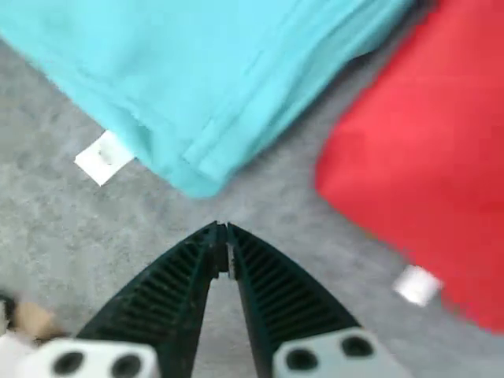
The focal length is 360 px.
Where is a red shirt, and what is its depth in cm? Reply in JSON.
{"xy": [425, 174], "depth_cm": 13.8}
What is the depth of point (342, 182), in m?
0.137
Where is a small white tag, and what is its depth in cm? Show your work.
Location: (103, 157)
Endpoints: (91, 144), (115, 172)
Span in the image = √((115 - 91)² + (172 - 144)²) = 37 px
Actual span ≈ 1.7 cm
Depth = focal length · actual span / span in the image = 360 · 1.7 / 37 = 16.5 cm
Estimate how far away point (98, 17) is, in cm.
13.4
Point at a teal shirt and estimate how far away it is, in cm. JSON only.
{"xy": [198, 71], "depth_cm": 13.8}
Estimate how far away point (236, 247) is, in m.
0.116
